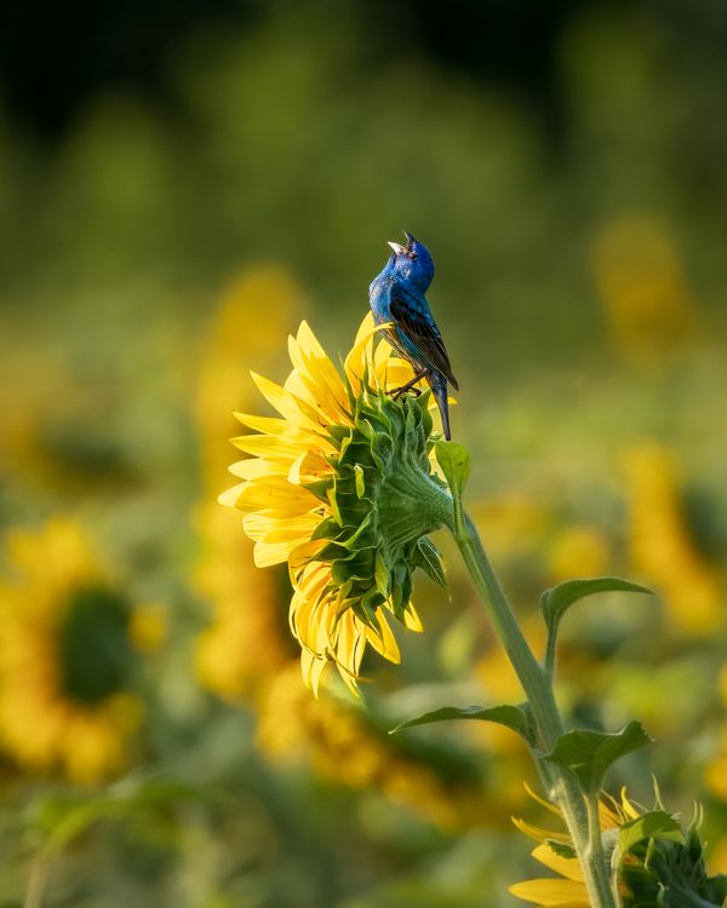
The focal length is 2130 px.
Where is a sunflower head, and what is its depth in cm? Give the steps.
Location: (344, 499)
Endpoints: (351, 688), (362, 325)
Span in pixels = √((362 − 351)² + (688 − 325)²) = 363 px
Physical span ≈ 22.7 cm
Distance = focal length × physical span / span in pixels = 2130 × 22.7 / 363 = 133.2 cm
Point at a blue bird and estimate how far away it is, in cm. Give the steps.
Location: (412, 320)
Endpoints: (390, 242), (448, 438)
Span in pixels = √((448 − 390)² + (438 − 242)²) = 204 px
Physical span ≈ 13.3 cm
Distance = focal length × physical span / span in pixels = 2130 × 13.3 / 204 = 138.9 cm
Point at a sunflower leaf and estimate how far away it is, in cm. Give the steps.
Location: (481, 714)
Endpoints: (391, 729), (530, 719)
Span in pixels = √((530 − 391)² + (729 − 719)²) = 139 px
Physical span ≈ 7.9 cm
Distance = focal length × physical span / span in pixels = 2130 × 7.9 / 139 = 121.1 cm
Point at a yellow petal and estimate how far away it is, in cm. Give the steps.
Location: (276, 496)
Endpoints: (239, 494), (319, 503)
Span in pixels = √((319 − 239)² + (503 − 494)²) = 81 px
Physical span ≈ 5.0 cm
Distance = focal length × physical span / span in pixels = 2130 × 5.0 / 81 = 131.5 cm
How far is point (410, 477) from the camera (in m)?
1.30
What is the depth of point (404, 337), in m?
1.37
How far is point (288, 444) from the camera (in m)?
1.34
